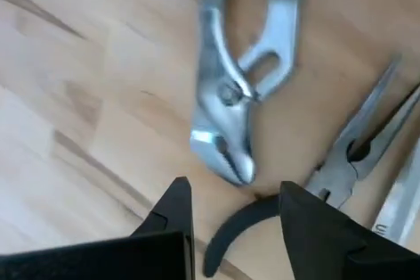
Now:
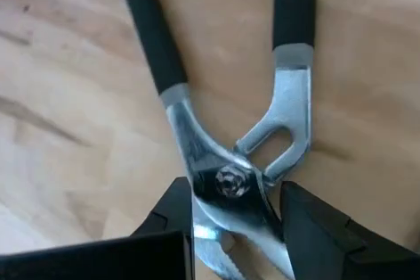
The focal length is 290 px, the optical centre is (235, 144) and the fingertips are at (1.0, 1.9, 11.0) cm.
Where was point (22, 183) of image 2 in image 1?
[25, 70]
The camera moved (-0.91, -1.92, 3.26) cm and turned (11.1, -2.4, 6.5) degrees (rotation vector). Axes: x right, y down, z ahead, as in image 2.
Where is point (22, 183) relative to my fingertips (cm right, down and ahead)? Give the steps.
Match in image 1: (25, 70)
Lens distortion: small
Corrected for the turn = (25, 70) rotated by (-11.1, 2.4, -6.5) degrees = (44, 151)
Parallax in y = 151 - 183 = -32 px
Pixels from centre = 151 - 144 = 7 px
Depth = (focal length * move down - pixels from centre * move ahead) / parallax = (290 * (-1.92) - 7 * 3.26) / (-32) = (-556.8 - 22.82) / (-32) = -579.62 / (-32) = 18.1 cm
Right of the camera: about -13.5 cm
Down from the camera: about 2.4 cm
From the fingertips = (right, down, depth) - fingertips = (-13.5, 2.4, 18.1) - (1.0, 1.9, 11.0) = (-14.5, 0.5, 7.1) cm
Would closing now pinch that exact spot? no
